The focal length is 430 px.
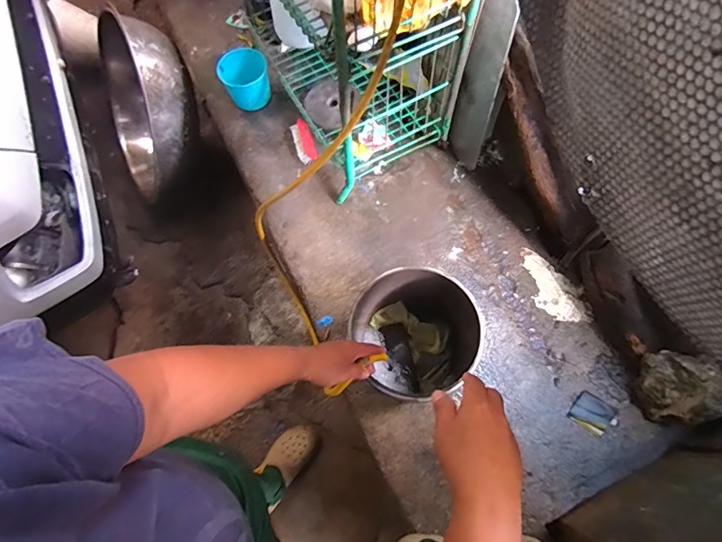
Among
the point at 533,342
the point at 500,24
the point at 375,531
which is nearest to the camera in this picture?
the point at 500,24

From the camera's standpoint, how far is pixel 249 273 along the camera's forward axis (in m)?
1.62

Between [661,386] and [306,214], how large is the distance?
845 millimetres

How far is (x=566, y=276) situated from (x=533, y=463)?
414mm

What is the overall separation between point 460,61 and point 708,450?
2.853 feet

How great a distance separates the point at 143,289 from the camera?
1.66 metres

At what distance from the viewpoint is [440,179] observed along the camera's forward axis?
3.647 ft

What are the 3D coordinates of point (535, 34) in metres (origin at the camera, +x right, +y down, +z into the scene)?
(0.241, -0.327, 0.599)

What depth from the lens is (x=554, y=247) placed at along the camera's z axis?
99.5 cm

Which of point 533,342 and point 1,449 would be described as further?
point 533,342

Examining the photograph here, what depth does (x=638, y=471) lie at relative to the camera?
33.20 inches

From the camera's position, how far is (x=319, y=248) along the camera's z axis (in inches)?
41.88

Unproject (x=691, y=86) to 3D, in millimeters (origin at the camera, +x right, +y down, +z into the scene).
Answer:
(277, -154, 363)

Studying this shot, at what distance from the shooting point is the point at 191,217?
1.67 m

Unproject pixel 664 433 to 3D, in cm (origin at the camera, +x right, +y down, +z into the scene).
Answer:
(60.8, 32.6, 86.8)

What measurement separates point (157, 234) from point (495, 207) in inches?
50.22

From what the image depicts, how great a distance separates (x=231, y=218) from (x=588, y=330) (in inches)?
49.53

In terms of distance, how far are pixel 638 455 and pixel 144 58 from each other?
161.3cm

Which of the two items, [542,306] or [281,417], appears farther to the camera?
[281,417]

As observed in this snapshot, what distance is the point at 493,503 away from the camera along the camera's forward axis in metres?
0.35

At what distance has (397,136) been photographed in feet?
3.38

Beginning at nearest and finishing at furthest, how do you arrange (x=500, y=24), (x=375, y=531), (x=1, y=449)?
(x=1, y=449), (x=500, y=24), (x=375, y=531)

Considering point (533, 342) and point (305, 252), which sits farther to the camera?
point (305, 252)
